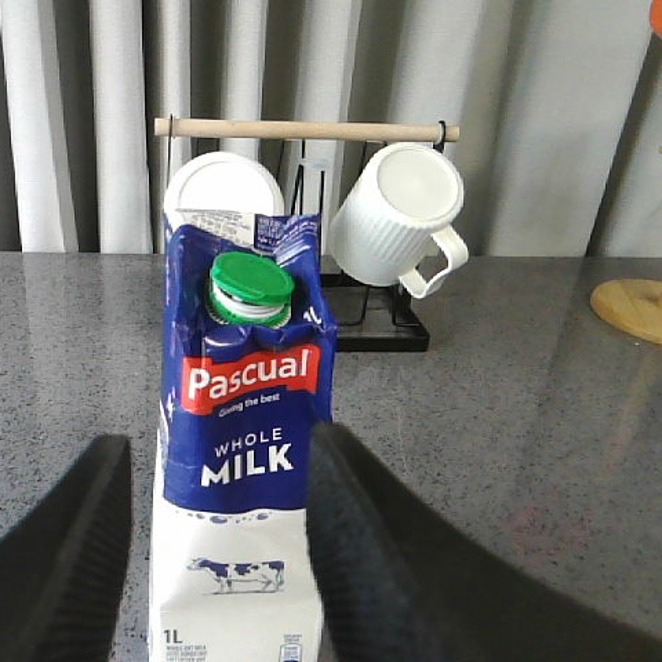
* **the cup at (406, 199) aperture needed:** 9.7 cm
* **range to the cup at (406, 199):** 49.0 cm
